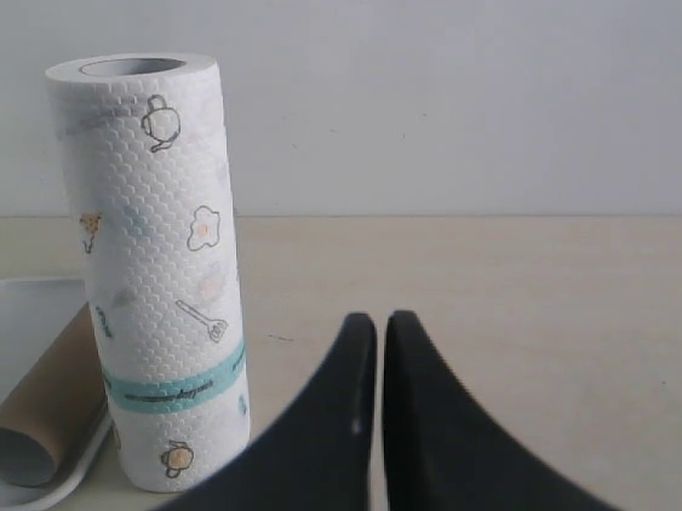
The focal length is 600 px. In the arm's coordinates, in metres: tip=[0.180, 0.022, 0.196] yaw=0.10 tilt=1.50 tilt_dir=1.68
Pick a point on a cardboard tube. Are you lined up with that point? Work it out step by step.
Cardboard tube: at (50, 413)
Going straight down, the gripper lands: below the image
Error right in the image ≈ -0.213 m
Error up in the image ≈ 0.188 m
Image right, in the arm's axes = (cos(yaw), sin(yaw)) = (cos(0.10), sin(0.10)) = (0.995, 0.100)
Image up, in the arm's axes = (-sin(yaw), cos(yaw)) = (-0.100, 0.995)
Move = error right × image right + error up × image up = -0.213 × (0.995, 0.100) + 0.188 × (-0.100, 0.995) = (-0.231, 0.166) m
Target = tip + move = (0.180, 0.022) + (-0.231, 0.166) = (-0.051, 0.188) m
Length of the move = √((-0.231)² + 0.166²) = 0.284 m
Lined up (within 0.02 m)? 0.284 ≥ 0.02, so no
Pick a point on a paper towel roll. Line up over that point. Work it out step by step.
Paper towel roll: at (138, 118)
Going straight down, the gripper lands: below the image
Error right in the image ≈ -0.113 m
Error up in the image ≈ 0.174 m
Image right, in the arm's axes = (cos(yaw), sin(yaw)) = (cos(0.10), sin(0.10)) = (0.995, 0.100)
Image up, in the arm's axes = (-sin(yaw), cos(yaw)) = (-0.100, 0.995)
Move = error right × image right + error up × image up = -0.113 × (0.995, 0.100) + 0.174 × (-0.100, 0.995) = (-0.130, 0.162) m
Target = tip + move = (0.180, 0.022) + (-0.130, 0.162) = (0.050, 0.184) m
Length of the move = √((-0.130)² + 0.162²) = 0.208 m
Lined up to begin with (within 0.02 m)? 0.208 ≥ 0.02, so no
